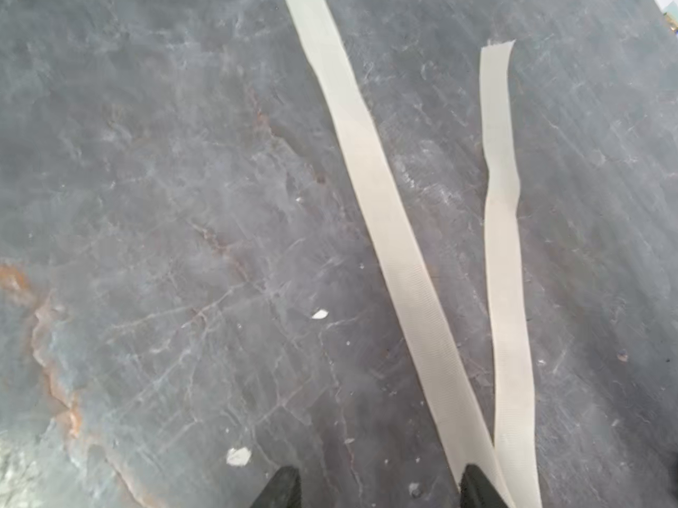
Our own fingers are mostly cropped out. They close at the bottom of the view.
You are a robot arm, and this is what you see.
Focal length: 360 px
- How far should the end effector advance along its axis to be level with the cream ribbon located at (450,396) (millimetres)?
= 68
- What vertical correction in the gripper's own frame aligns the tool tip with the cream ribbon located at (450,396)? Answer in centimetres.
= down: 3.2
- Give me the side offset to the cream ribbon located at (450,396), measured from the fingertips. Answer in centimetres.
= right: 3.5
